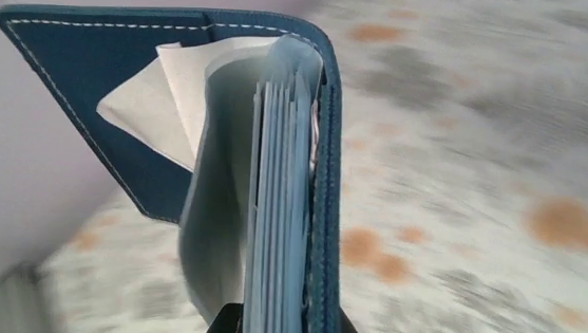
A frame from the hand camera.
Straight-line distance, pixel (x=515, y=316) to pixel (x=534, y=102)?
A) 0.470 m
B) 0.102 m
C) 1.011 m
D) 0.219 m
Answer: D
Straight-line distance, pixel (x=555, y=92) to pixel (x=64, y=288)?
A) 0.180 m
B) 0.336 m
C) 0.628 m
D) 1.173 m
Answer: C
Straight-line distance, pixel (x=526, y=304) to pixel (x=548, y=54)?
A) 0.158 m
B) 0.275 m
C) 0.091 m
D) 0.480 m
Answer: B
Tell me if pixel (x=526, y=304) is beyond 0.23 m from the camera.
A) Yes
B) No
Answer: A
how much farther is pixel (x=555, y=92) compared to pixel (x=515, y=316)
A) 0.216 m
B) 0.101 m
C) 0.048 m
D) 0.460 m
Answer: B
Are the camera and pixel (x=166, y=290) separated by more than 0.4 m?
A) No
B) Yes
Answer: B
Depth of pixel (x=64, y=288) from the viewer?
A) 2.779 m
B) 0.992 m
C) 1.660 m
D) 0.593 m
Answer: D
